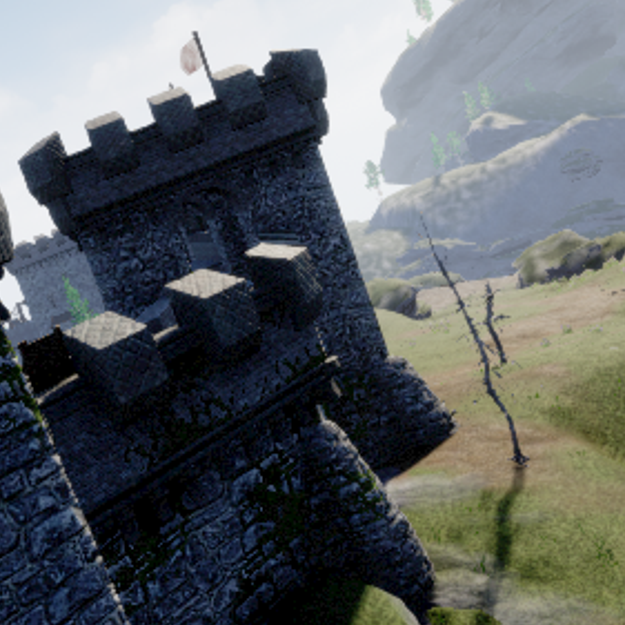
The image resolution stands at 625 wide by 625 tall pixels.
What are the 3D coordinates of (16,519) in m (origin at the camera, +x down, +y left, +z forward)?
(2.71, 3.86, 8.64)

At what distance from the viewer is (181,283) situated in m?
17.1

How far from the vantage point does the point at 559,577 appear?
19.5m

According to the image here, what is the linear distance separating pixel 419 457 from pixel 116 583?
15.1 m

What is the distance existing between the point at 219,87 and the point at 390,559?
17.0 metres

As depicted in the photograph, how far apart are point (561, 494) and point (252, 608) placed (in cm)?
1032

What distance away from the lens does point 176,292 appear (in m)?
16.7

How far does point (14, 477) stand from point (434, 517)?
16599 mm

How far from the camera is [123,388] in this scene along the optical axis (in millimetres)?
14346

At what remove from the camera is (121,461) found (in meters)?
14.9

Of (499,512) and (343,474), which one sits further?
(499,512)

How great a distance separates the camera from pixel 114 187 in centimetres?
2552

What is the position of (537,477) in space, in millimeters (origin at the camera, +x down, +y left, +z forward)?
(5199, -6714, 24178)

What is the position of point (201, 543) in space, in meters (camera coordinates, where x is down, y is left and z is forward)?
(5.57, 2.74, 16.80)

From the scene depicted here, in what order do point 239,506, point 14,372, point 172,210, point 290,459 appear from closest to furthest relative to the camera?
point 14,372 < point 239,506 < point 290,459 < point 172,210

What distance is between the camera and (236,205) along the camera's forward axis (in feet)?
94.0

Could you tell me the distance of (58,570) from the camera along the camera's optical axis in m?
8.97

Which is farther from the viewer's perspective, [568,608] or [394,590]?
[394,590]

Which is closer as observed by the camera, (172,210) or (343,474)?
(343,474)

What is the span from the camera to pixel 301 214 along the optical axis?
2825 cm

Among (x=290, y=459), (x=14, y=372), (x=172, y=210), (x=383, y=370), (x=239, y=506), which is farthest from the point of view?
(x=383, y=370)

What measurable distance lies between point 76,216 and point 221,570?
1423cm

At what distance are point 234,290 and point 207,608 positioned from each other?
7.64 meters
